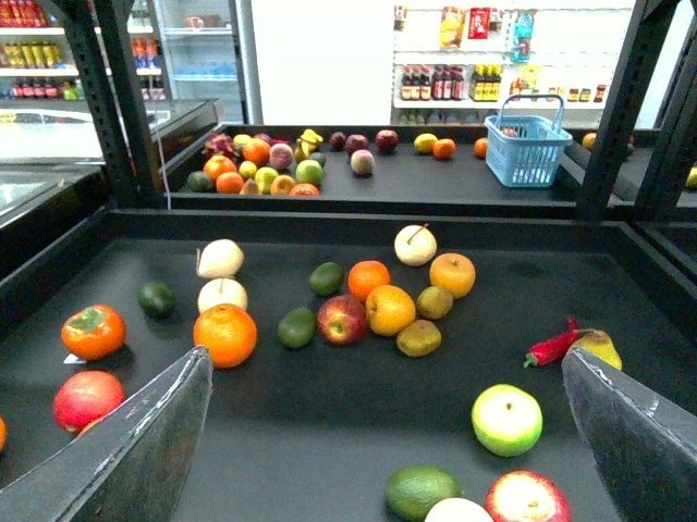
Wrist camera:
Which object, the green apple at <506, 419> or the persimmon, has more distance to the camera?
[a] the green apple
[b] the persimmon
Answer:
[b] the persimmon
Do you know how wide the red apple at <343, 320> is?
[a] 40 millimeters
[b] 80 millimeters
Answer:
[b] 80 millimeters
